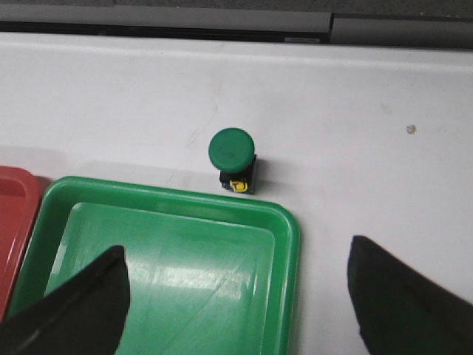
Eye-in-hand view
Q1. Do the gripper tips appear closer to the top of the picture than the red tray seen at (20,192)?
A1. no

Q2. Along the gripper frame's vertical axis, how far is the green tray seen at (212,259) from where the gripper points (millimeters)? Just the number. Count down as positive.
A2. 129

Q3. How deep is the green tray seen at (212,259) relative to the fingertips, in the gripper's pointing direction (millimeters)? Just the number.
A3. 193

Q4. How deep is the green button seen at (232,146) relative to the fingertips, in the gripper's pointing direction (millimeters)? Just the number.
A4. 185

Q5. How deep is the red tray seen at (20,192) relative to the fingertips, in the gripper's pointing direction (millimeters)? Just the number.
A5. 248

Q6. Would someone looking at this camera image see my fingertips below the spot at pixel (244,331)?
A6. no

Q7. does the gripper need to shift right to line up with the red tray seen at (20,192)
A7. no

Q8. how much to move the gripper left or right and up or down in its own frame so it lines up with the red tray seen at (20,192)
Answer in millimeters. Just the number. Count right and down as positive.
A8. [-226, 85]

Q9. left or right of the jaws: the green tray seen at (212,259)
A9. left

